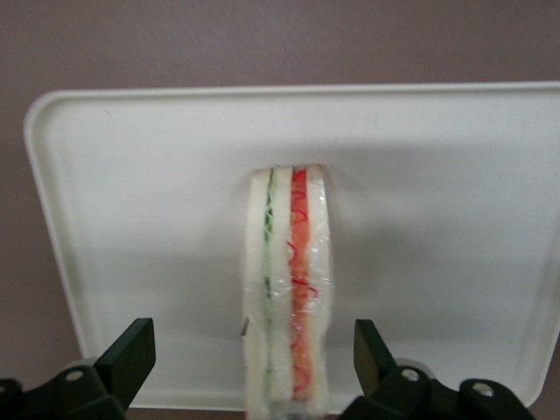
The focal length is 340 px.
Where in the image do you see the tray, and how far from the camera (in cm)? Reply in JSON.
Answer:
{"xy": [132, 220], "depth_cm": 25.3}

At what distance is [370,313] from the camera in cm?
26.9

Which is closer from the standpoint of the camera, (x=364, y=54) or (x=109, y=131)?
(x=364, y=54)

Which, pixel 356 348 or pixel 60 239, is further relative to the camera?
pixel 60 239

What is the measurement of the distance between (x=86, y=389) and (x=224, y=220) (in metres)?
0.159

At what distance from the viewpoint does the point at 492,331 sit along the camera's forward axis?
26.9 centimetres

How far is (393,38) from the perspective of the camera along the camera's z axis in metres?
0.205

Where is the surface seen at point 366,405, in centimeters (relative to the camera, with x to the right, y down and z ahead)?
(2.1, 4.7, 8.4)

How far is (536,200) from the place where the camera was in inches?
9.17

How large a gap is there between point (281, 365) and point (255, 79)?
0.171 meters

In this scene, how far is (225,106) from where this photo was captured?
0.730 ft

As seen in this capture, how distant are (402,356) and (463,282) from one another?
80 millimetres

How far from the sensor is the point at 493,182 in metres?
0.230

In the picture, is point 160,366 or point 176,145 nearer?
point 176,145

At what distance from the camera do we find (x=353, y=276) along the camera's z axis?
0.259 meters

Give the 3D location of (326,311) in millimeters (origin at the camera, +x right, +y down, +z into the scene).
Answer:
(24, 52, 181)

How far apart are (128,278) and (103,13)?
18.7 centimetres

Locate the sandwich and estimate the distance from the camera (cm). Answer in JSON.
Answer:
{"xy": [288, 290], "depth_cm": 17.8}

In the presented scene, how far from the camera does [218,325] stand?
11.04 inches
